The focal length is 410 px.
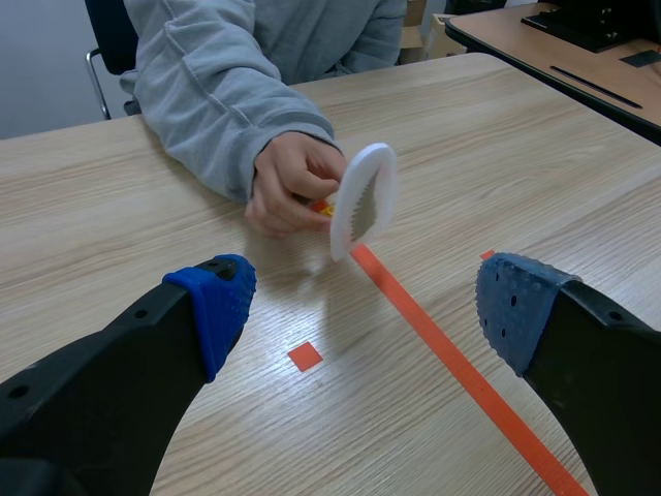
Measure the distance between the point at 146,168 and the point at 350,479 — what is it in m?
0.37

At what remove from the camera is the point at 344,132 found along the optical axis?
535 millimetres

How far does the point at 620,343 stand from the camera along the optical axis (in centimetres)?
7.9

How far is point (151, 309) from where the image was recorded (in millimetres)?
88

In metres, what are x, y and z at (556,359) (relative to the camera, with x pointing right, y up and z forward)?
(0.053, -0.024, 0.096)

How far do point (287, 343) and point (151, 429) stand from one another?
9.28 inches

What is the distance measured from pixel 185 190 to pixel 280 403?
25.2cm

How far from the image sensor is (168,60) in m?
0.43

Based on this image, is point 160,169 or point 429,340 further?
point 160,169

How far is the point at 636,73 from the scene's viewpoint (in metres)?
0.79

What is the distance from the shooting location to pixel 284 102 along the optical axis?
377 millimetres

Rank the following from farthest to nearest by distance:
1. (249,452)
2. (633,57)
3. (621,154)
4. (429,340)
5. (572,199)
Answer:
(633,57)
(621,154)
(572,199)
(429,340)
(249,452)

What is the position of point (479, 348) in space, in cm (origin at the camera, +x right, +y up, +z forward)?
(12.1, -7.7, 33.6)

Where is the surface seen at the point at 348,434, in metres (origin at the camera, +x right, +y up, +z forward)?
(0.010, -0.123, 0.278)

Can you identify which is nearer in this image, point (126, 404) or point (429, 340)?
point (126, 404)

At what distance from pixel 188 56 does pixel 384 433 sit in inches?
15.63

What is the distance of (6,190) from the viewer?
15.58 inches

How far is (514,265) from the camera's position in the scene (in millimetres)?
108

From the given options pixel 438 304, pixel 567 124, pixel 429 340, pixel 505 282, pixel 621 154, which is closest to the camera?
pixel 505 282

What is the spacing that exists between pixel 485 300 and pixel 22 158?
1.647 ft

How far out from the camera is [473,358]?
0.33m

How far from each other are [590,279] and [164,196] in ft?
1.44

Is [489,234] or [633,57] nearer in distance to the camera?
[489,234]
